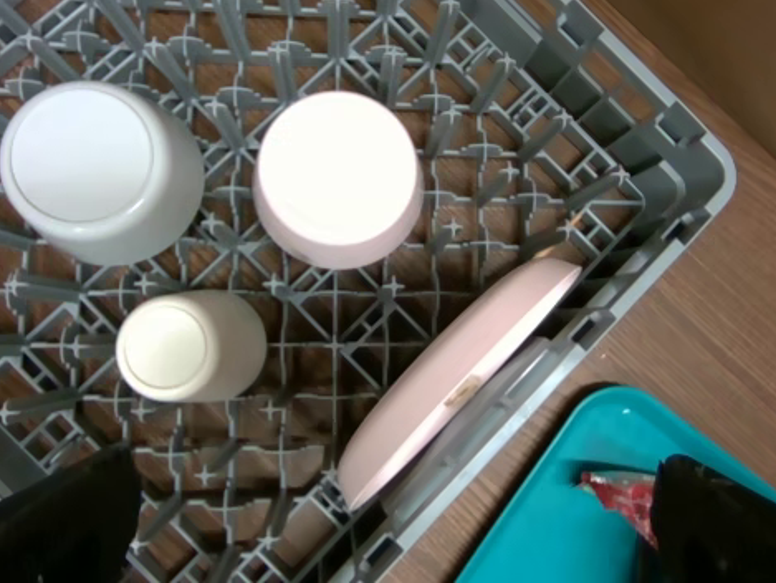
### Give the lateral move that would center the gripper on the white cup at <101, 158>. Measure in inches. Just the number. Count right as positive.
-6.9

### What distance along the pointing axis separates the jaws from the white cup at <101, 158>, in inches? Just the number.
9.6

